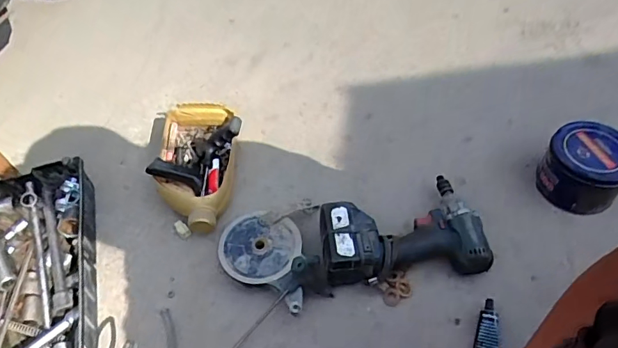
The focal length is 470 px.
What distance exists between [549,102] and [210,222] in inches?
24.29

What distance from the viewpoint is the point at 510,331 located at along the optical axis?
0.618 metres

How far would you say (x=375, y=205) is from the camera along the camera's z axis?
75.2cm

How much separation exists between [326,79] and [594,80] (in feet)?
1.568

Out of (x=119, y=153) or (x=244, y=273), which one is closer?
(x=244, y=273)

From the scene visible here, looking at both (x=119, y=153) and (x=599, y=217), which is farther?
(x=119, y=153)

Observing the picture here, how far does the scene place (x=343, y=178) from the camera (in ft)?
2.575

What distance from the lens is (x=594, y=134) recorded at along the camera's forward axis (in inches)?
26.80

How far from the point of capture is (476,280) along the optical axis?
2.199 ft

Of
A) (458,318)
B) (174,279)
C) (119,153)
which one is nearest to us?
(458,318)

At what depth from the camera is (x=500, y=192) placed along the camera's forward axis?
75.2 centimetres

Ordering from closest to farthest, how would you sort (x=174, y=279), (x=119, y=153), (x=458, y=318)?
(x=458, y=318), (x=174, y=279), (x=119, y=153)

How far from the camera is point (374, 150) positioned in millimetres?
791

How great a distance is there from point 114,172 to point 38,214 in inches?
5.59

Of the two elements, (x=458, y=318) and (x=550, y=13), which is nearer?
(x=458, y=318)

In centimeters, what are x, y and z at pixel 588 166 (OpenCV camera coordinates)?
(39.2, -1.1, 65.5)

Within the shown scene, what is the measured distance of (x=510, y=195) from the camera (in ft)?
2.454

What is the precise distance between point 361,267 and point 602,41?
67.6 centimetres

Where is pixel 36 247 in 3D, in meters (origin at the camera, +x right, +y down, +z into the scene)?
(-0.408, 0.110, 0.698)

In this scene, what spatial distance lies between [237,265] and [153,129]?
0.341m

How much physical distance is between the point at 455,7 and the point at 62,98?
786 millimetres

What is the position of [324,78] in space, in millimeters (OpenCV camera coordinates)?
(30, -181, 884)

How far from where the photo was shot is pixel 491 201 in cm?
74.5
